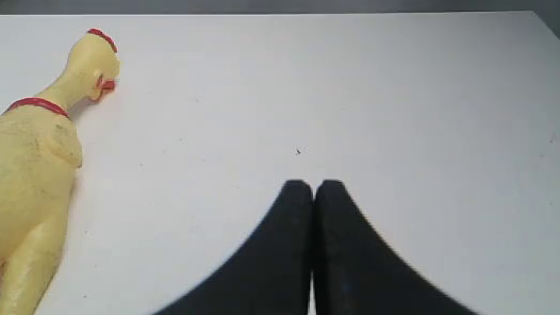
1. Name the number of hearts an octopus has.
An octopus has three hearts.
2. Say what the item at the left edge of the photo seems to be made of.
It seems to be made of soft rubber or vinyl.
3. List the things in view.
Rubber chicken, white surface, black gripper fingers
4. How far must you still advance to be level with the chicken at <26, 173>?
191 millimeters
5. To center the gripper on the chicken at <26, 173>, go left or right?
Left
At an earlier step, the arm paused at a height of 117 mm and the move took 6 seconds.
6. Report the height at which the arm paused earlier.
The arm paused at a height of 117 mm.
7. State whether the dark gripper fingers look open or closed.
Closed
